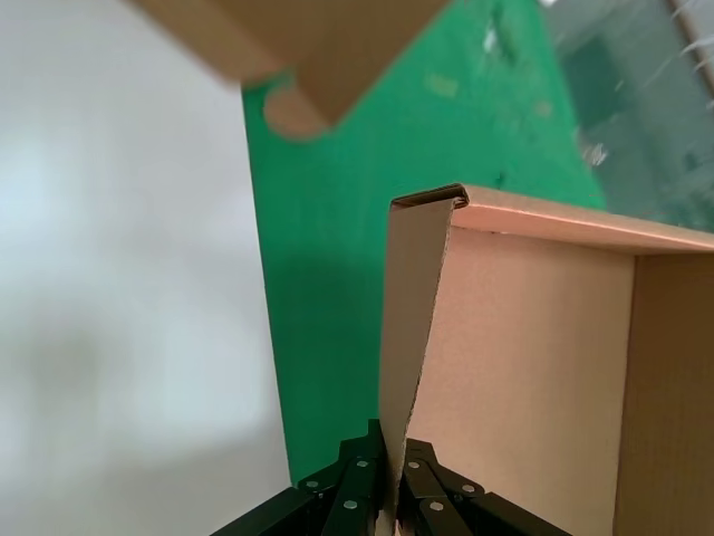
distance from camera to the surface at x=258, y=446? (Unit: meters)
0.226 meters
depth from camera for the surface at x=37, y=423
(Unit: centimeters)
17.1 centimeters
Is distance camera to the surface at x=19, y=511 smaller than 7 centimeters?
No
